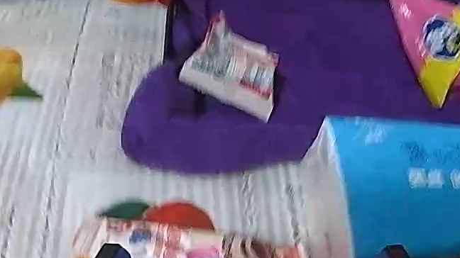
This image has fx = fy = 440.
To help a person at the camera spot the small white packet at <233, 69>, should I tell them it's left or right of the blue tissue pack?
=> Left.
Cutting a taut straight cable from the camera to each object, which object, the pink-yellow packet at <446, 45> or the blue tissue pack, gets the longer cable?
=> The pink-yellow packet.
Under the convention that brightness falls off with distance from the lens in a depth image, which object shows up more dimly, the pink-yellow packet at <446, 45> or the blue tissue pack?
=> The pink-yellow packet.
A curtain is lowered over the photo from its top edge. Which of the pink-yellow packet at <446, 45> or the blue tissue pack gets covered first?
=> The pink-yellow packet.
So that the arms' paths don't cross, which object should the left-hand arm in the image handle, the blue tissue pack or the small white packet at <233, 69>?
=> The small white packet.
